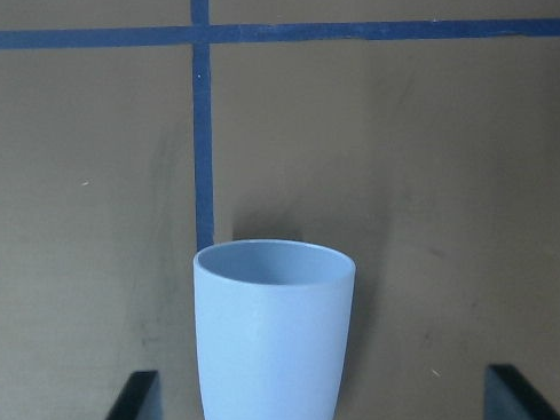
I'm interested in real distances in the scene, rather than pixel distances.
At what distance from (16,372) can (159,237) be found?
0.340 ft

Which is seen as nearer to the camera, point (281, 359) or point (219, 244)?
point (281, 359)

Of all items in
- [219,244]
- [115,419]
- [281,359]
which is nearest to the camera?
[115,419]

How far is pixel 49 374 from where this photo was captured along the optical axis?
0.28 meters

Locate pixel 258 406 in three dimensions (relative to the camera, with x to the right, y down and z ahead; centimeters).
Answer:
(-0.9, 7.8, 21.3)

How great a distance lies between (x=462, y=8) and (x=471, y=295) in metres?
0.15

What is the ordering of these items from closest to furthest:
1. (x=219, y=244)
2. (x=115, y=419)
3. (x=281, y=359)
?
1. (x=115, y=419)
2. (x=281, y=359)
3. (x=219, y=244)

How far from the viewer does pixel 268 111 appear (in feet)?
0.87

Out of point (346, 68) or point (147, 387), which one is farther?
point (346, 68)

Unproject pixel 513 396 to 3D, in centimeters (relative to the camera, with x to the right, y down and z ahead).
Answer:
(5.6, 4.5, 12.9)

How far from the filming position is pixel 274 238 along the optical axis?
27.3 cm

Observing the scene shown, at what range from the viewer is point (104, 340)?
0.911ft

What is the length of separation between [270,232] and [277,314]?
0.245ft

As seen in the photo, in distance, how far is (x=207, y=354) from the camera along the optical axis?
220 mm

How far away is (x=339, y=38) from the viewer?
0.26m

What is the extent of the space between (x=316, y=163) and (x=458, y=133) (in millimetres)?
73

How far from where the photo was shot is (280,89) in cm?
26.4

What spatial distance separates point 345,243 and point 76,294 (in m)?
0.14

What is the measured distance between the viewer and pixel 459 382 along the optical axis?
0.929 feet

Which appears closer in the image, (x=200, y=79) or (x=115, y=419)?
(x=115, y=419)

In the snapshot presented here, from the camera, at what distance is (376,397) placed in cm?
28.3

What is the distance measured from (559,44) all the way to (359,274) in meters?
0.15

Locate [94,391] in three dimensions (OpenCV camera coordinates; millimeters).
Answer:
(-97, 95, 281)
